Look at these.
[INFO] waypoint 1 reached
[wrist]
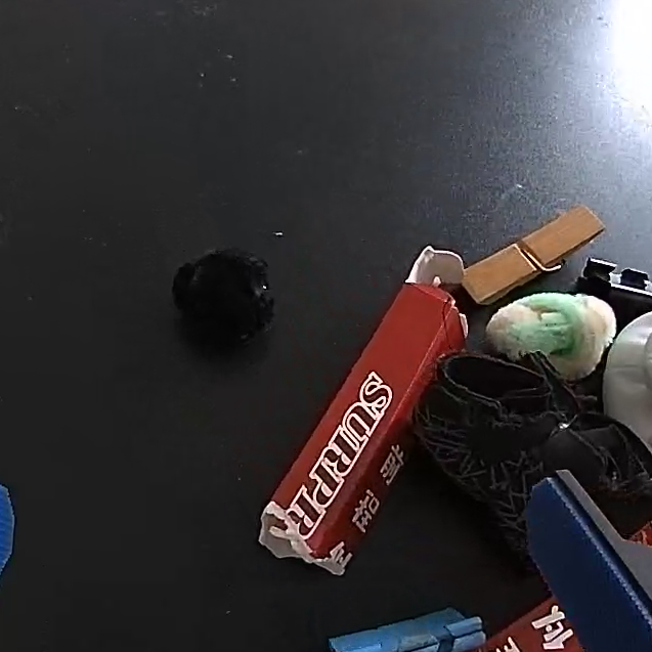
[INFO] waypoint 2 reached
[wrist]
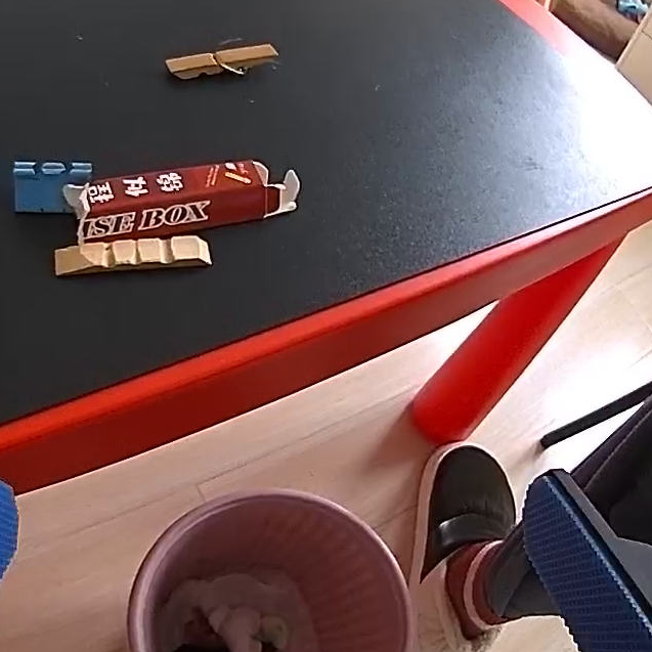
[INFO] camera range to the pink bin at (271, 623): 569mm.
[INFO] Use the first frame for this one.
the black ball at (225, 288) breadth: 26mm.
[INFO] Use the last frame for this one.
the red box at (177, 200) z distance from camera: 241mm.
